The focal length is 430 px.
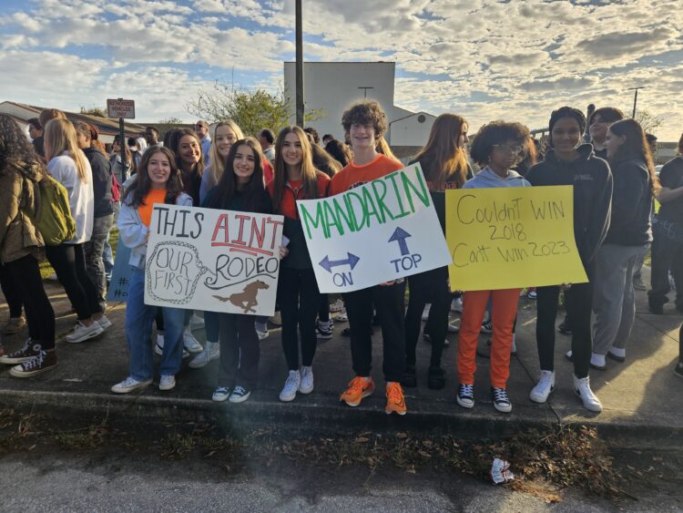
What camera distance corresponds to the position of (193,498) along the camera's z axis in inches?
90.7

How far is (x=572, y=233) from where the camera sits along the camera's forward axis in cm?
289

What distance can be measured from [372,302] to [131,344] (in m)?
1.80

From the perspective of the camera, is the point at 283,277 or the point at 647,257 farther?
the point at 647,257

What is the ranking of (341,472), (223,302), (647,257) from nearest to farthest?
(341,472) → (223,302) → (647,257)

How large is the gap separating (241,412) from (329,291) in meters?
1.09

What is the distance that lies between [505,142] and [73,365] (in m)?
3.75

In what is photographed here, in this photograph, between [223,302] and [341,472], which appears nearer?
[341,472]

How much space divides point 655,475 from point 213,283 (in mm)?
3015

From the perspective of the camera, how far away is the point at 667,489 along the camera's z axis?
2402mm

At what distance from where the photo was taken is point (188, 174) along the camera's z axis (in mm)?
3783

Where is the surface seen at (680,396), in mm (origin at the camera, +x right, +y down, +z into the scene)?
(2544, 1052, 3195)

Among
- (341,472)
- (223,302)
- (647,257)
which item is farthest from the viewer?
(647,257)

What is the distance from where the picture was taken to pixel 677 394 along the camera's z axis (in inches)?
127

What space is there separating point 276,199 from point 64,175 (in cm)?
212

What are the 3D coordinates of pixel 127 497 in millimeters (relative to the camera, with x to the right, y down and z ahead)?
(-1166, 1307, 2316)

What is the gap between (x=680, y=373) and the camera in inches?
137

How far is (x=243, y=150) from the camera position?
293cm

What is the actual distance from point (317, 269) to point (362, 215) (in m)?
0.46

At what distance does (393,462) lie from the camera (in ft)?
8.61

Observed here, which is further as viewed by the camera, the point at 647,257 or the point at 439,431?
the point at 647,257

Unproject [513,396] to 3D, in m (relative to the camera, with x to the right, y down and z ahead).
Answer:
(1.27, 1.04, 3.16)

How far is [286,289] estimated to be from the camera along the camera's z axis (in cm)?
304
